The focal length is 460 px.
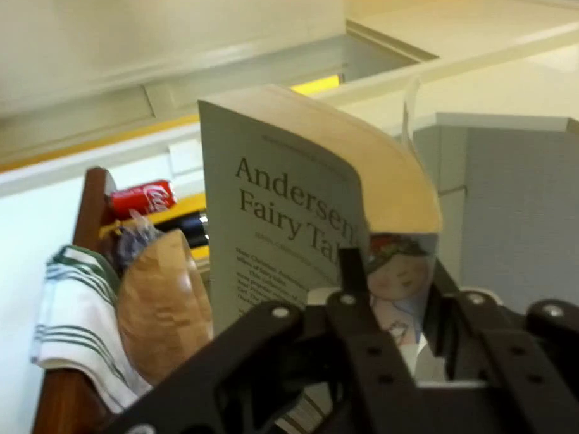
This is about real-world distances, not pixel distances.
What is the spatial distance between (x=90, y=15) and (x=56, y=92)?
0.26 metres

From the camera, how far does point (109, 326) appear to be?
588 mm

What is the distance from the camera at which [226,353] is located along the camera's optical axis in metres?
0.10

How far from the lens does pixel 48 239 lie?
915 mm

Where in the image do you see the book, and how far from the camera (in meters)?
(283,200), 0.192 meters

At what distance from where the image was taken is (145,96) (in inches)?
61.12

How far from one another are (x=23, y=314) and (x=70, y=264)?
0.20m

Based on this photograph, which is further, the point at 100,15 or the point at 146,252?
the point at 100,15

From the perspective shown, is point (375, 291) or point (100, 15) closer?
point (375, 291)

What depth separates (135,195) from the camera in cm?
86.2

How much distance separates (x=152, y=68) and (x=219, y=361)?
5.133ft

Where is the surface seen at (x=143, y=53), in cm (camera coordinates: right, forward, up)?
(-46.0, 149.3, 51.8)

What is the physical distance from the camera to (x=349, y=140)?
16.8 centimetres

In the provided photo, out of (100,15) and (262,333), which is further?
(100,15)

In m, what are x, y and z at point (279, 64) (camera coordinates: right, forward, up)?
(-0.035, 1.660, 0.542)

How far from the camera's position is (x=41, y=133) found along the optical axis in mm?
1505

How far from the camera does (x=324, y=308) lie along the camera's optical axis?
0.13m

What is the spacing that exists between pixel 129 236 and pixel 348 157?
2.116 feet
